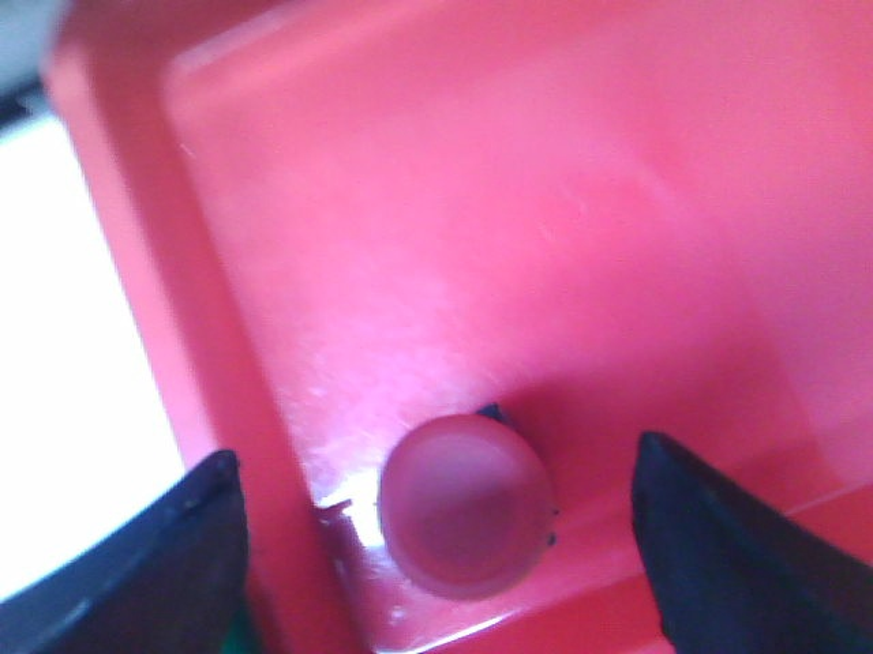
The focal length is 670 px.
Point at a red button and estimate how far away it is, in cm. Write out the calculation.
Location: (465, 506)
Edges: (466, 414), (466, 598)
Span in pixels = 598 - 414 = 184 px
Physical span ~ 3.7 cm
Depth = focal length * physical span / span in pixels = 670 * 3.7 / 184 = 13.5 cm
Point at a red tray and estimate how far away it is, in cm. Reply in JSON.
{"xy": [573, 205], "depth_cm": 22.1}
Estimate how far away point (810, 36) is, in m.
0.21
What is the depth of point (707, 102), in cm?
21.7
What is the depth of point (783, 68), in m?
0.21
